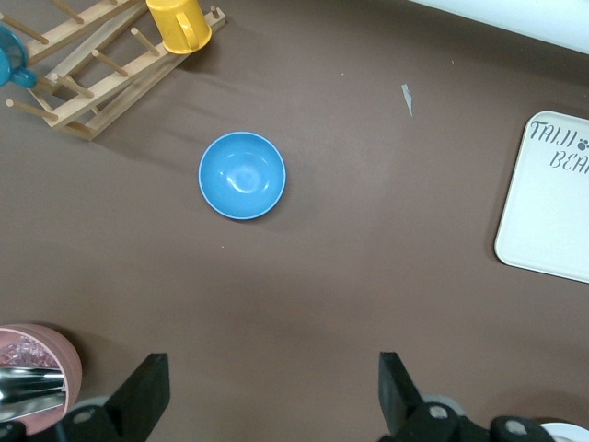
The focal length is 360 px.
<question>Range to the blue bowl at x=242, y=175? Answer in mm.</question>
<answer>587 mm.</answer>
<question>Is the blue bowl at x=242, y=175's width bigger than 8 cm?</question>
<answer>Yes.</answer>
